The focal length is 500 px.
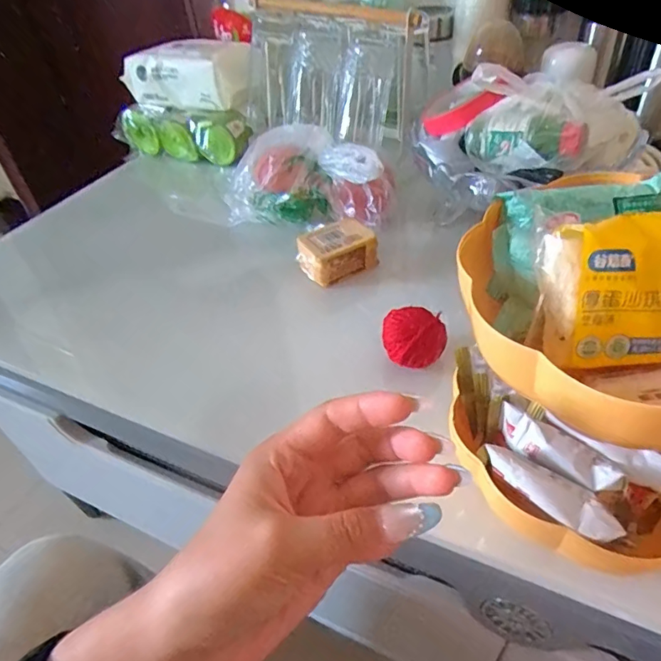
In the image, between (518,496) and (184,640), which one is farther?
(518,496)

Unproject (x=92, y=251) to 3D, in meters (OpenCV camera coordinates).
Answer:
(-0.370, -0.122, 0.774)

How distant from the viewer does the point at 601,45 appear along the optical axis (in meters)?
0.62

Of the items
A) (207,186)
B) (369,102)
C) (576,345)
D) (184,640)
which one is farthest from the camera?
(207,186)

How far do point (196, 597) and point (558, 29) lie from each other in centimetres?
77.6

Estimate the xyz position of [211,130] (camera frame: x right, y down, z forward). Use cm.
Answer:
(-17.1, -28.6, 71.5)

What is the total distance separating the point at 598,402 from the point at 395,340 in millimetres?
222

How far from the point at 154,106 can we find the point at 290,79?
217mm

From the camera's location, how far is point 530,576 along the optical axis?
336mm

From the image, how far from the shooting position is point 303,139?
571 millimetres

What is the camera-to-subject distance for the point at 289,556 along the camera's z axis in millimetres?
179

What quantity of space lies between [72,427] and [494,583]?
0.43m

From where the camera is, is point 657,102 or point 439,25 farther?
point 439,25

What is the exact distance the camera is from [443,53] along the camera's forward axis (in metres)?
0.71

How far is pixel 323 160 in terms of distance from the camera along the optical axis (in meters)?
0.53

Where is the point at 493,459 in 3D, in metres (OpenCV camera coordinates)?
(0.092, 0.073, 0.280)

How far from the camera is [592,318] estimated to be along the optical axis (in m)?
0.23

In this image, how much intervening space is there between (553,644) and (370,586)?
20.7 centimetres

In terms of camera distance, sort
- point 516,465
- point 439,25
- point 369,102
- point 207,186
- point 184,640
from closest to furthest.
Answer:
point 184,640
point 516,465
point 369,102
point 439,25
point 207,186

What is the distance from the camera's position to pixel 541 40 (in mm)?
665

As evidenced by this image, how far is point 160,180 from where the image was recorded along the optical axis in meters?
0.80

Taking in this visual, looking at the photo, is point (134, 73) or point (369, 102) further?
point (134, 73)

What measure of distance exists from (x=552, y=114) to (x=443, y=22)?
358 millimetres
